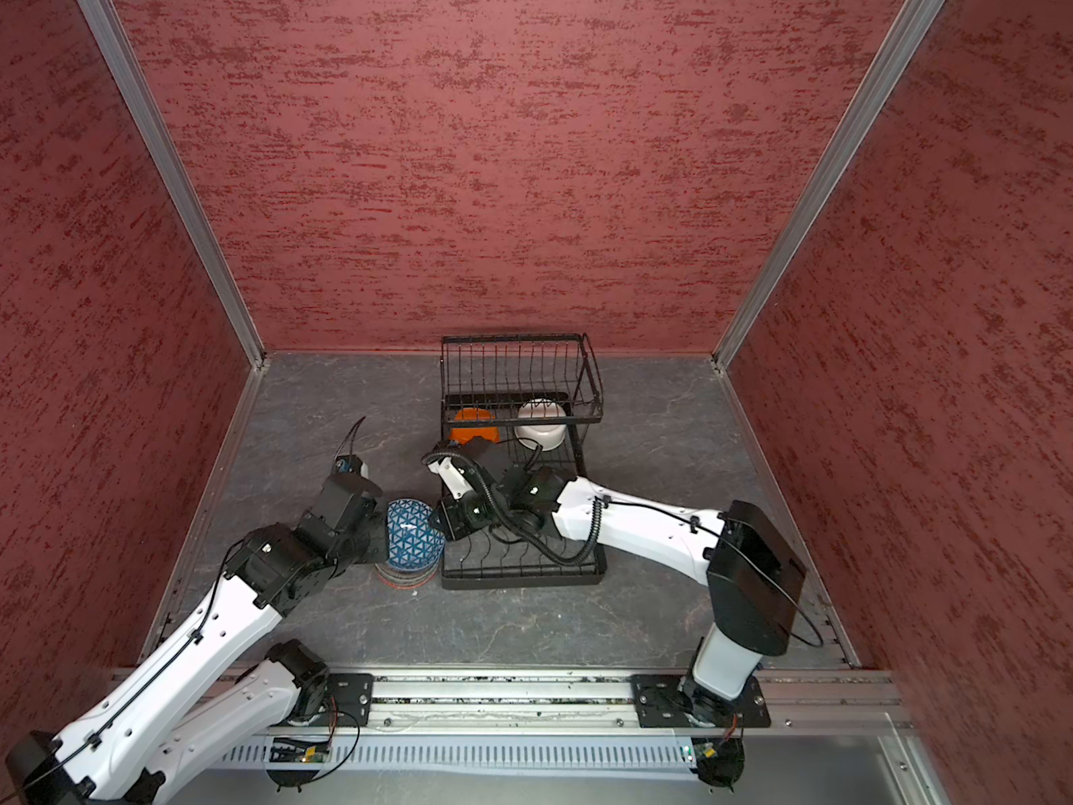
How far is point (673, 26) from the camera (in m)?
0.739
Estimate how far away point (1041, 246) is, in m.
0.578
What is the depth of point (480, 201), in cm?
95.1
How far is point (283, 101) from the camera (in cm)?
82.1
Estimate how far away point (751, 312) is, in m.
1.153
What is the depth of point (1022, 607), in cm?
59.2
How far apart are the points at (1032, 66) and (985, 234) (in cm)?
19.3
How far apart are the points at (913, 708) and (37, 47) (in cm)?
154.9
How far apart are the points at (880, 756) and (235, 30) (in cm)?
145.7
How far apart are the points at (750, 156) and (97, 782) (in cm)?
121.2
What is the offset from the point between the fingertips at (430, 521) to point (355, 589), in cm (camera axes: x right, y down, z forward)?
-13.6, 13.4, 5.4
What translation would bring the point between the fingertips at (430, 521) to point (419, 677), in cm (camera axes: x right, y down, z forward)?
-1.5, 24.4, -2.6
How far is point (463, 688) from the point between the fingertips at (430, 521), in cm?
26.2
